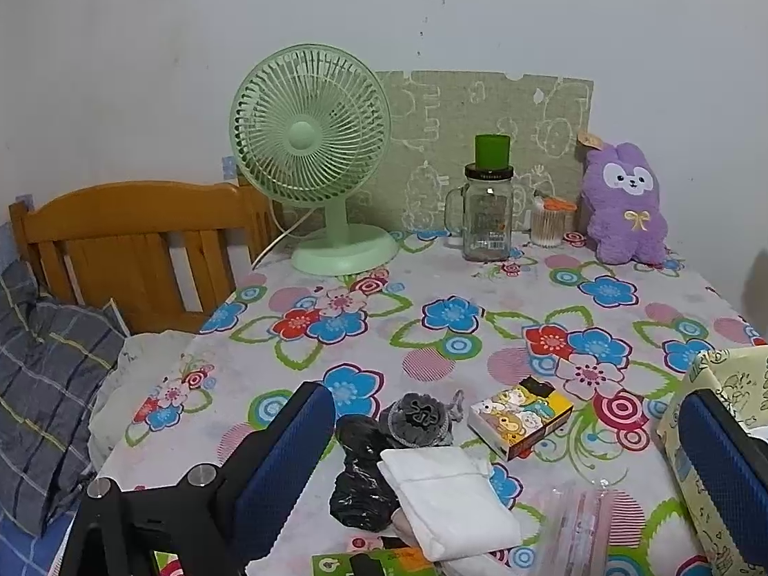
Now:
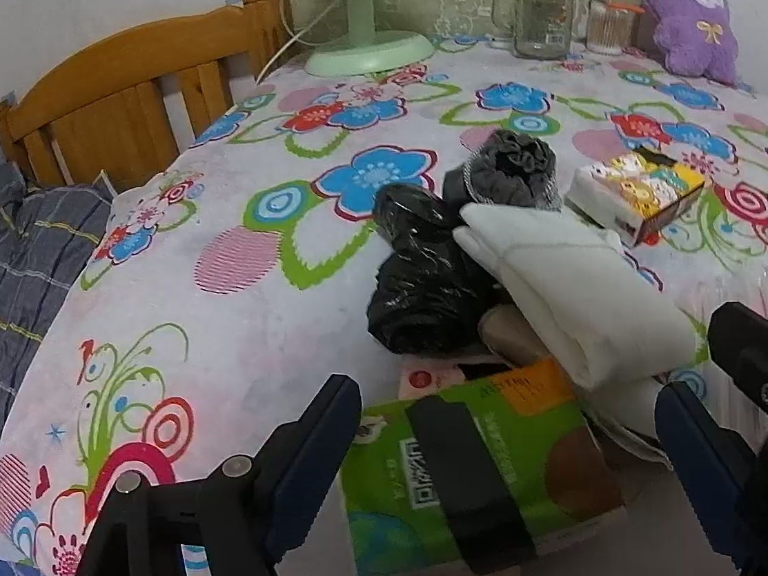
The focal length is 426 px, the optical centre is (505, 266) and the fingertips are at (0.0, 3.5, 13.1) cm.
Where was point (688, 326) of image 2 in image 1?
[521, 524]
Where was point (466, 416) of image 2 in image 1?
[379, 567]
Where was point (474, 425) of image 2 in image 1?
[383, 572]
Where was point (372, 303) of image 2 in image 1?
[332, 498]
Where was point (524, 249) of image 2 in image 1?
[411, 482]
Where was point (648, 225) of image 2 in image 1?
[518, 447]
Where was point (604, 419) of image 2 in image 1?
[452, 575]
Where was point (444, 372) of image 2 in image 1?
[372, 540]
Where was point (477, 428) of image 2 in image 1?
[384, 573]
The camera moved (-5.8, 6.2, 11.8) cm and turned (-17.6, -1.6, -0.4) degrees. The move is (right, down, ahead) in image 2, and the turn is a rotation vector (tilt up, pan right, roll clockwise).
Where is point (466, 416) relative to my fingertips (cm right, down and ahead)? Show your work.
In image 1: (379, 567)
Lens distortion: too large to triangulate
Depth ≈ 11.5 cm
Right of the camera ≈ -1.1 cm
Down from the camera ≈ 4.3 cm
Offset = (right, down, depth) − fingertips = (-1.1, 4.3, 11.5) − (0.0, 3.5, 13.1) = (-1.1, 0.8, -1.6) cm
Would the fingertips close on that exact spot? yes
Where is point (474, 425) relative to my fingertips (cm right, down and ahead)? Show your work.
In image 1: (383, 572)
Lens distortion: too large to triangulate
Depth ≈ 11.3 cm
Right of the camera ≈ -0.9 cm
Down from the camera ≈ 4.5 cm
Offset = (right, down, depth) − fingertips = (-0.9, 4.5, 11.3) − (0.0, 3.5, 13.1) = (-0.9, 1.0, -1.8) cm
Would the fingertips close on that exact spot? yes
